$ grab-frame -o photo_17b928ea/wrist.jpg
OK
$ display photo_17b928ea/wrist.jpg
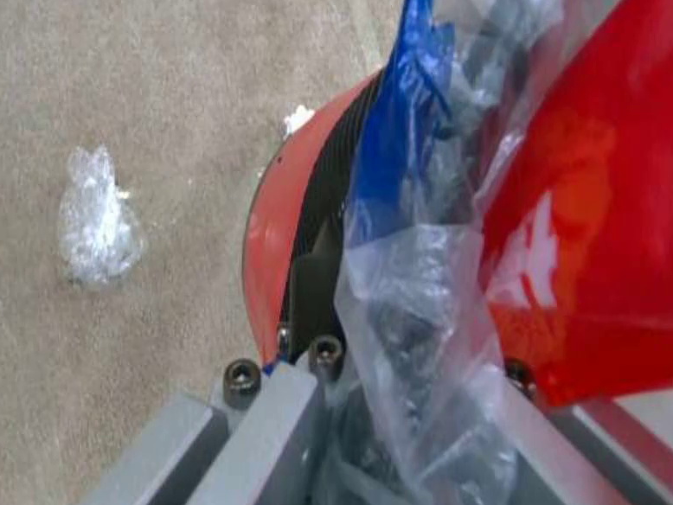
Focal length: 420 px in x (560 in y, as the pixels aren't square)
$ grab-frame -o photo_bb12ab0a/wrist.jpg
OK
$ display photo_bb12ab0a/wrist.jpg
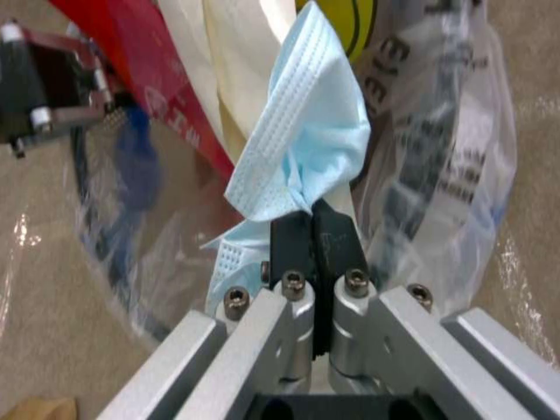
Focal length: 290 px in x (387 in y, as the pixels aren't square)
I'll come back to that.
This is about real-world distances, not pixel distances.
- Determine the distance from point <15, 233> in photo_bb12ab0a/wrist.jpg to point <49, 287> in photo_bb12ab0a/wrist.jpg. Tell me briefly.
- Around 18.1 cm.
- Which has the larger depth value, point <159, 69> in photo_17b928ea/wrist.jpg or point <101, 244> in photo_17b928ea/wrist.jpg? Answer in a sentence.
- I think point <159, 69> in photo_17b928ea/wrist.jpg.
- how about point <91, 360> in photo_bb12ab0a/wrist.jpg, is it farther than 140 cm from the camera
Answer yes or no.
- No
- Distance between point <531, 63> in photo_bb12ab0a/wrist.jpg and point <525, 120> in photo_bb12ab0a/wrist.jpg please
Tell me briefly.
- Close to 12.4 cm.
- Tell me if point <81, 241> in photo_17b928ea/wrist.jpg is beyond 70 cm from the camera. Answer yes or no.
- No
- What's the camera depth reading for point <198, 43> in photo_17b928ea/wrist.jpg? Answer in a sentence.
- That's 58.0 cm.
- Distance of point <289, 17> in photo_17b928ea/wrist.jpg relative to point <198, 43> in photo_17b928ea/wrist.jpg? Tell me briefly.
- About 16.8 cm apart.
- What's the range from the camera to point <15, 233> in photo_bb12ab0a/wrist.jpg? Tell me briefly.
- About 74.3 cm from the camera.
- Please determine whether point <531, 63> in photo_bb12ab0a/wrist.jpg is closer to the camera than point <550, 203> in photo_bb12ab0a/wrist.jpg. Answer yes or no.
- No
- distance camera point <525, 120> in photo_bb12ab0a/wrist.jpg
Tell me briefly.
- Depth: 61.3 cm.
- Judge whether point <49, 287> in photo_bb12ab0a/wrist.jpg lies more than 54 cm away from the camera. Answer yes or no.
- Yes
